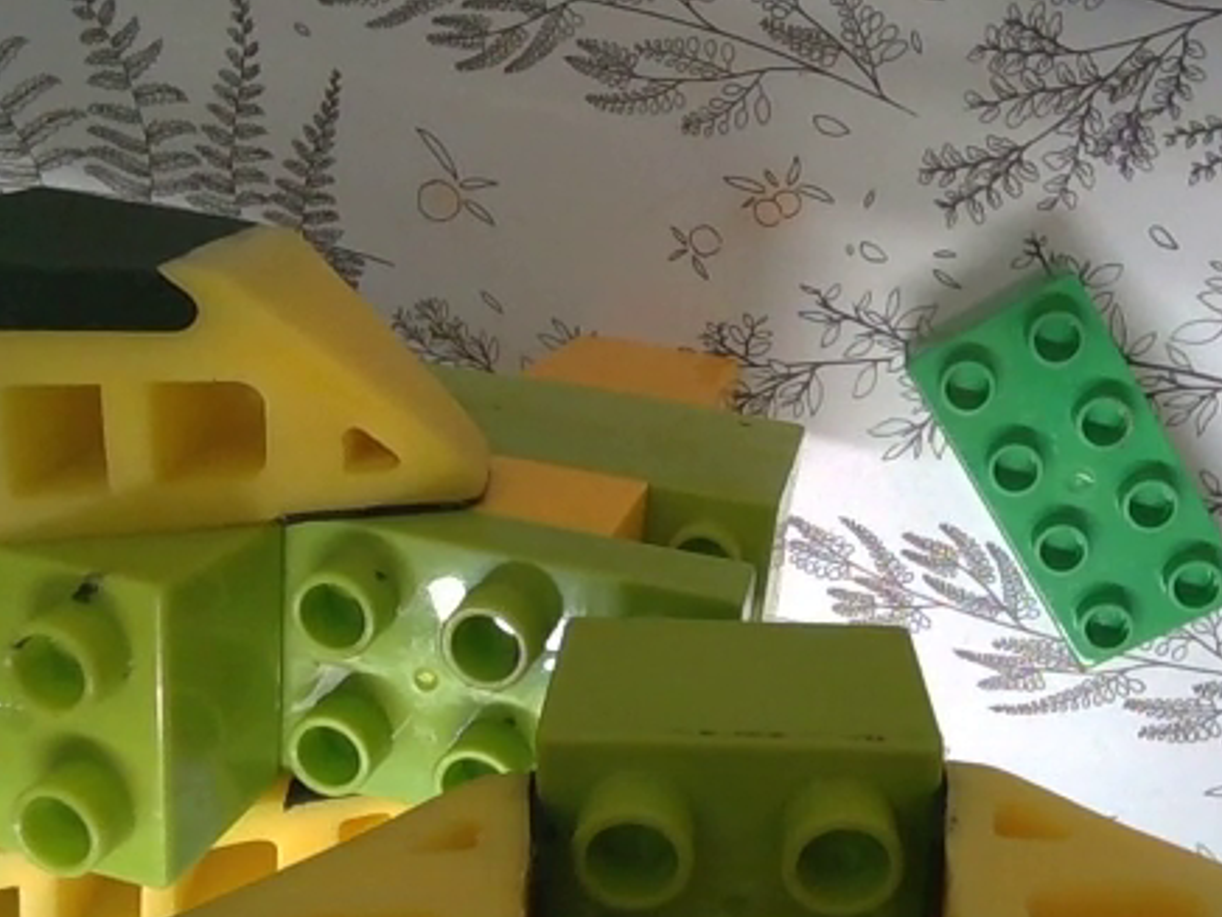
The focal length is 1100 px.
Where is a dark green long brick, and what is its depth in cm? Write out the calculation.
Pixel: (1088, 466)
Edges: (984, 309), (1168, 634)
Apparent span = sqrt((1168 - 984)^2 + (634 - 309)^2) = 373 px
Actual span ≈ 6.4 cm
Depth = focal length * actual span / apparent span = 1100 * 6.4 / 373 = 18.9 cm
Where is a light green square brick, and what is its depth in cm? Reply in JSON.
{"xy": [735, 820], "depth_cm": 8.4}
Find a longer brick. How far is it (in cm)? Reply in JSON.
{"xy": [404, 654], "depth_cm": 11.1}
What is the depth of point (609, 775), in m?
0.083
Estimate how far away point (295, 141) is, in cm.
21.2
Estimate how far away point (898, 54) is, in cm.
19.0
